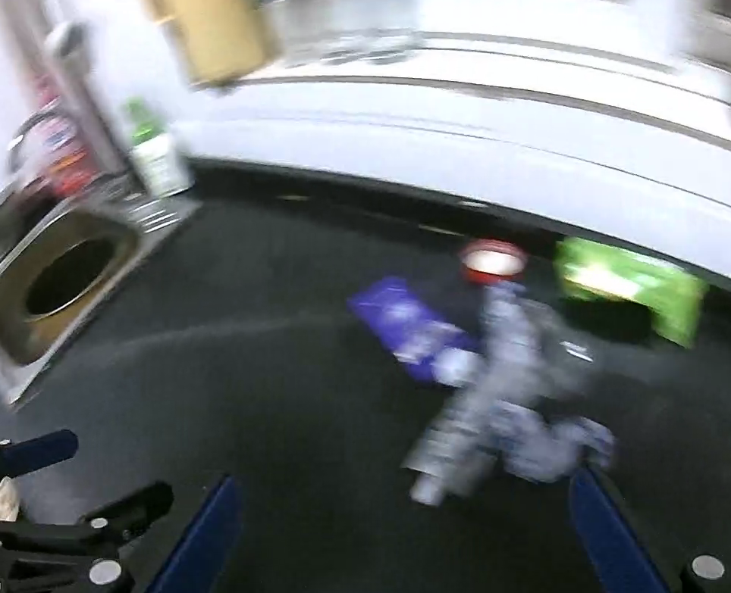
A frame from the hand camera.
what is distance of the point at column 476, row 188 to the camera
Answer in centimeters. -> 46.6 cm
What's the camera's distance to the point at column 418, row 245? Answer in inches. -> 19.9 in
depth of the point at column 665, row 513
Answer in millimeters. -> 255 mm
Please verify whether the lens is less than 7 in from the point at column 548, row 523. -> No
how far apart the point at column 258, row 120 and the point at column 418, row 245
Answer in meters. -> 0.280 m
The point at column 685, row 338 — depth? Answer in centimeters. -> 34.1 cm
